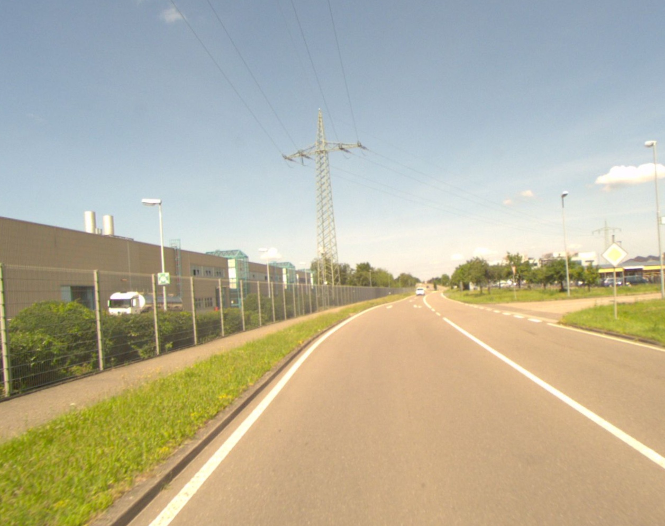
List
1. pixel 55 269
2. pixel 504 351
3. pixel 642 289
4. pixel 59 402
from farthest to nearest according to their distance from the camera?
pixel 55 269
pixel 642 289
pixel 504 351
pixel 59 402

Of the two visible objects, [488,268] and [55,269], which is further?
[488,268]

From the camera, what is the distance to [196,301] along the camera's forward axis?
15.4 metres

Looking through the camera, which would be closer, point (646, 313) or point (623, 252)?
point (623, 252)

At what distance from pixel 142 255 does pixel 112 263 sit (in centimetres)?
681

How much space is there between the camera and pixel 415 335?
661 inches

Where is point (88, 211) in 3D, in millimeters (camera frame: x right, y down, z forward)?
(-34616, -7117, 73182)

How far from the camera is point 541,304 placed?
105 ft

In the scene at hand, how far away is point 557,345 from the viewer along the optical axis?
484 inches

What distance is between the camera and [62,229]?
165ft

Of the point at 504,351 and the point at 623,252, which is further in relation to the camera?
the point at 623,252

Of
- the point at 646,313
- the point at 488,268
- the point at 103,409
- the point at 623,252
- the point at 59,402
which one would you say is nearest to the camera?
the point at 103,409

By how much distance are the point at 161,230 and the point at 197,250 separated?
5617 centimetres

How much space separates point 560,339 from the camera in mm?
13564

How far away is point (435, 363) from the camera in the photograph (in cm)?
1032

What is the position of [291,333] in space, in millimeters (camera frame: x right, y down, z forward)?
(-1397, 2557, 17230)

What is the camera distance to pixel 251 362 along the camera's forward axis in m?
10.5

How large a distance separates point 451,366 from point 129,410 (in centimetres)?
618

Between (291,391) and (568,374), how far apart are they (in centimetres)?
503

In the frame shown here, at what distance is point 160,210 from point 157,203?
0.42 meters

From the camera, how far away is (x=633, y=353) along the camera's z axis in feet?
34.2

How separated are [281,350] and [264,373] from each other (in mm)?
3209

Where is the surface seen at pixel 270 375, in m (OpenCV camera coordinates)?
(-1.12, 2.13, 9.05)
